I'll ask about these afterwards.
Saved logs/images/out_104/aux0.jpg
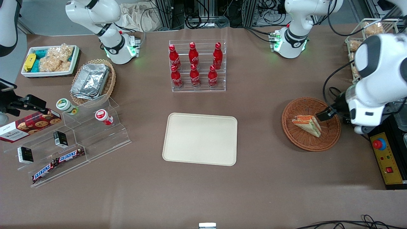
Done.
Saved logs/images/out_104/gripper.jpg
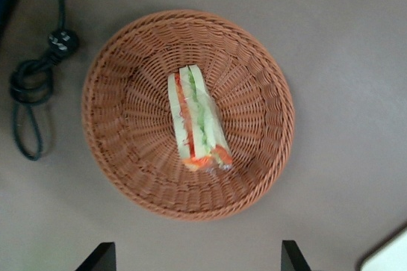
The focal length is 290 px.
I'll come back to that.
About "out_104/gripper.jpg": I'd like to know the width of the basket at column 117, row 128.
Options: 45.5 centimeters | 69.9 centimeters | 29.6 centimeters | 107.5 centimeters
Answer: 29.6 centimeters
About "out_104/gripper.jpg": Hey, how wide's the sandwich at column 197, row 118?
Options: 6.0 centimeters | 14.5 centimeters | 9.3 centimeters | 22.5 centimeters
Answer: 6.0 centimeters
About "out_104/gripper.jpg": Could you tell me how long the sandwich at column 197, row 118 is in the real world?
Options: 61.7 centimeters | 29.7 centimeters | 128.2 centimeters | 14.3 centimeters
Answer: 14.3 centimeters
